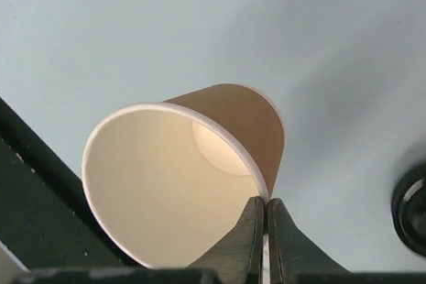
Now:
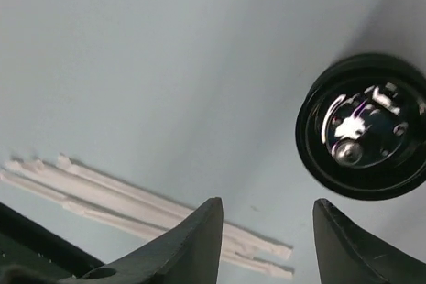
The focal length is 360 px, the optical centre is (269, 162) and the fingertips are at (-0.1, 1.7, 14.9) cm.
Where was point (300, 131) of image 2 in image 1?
[395, 209]
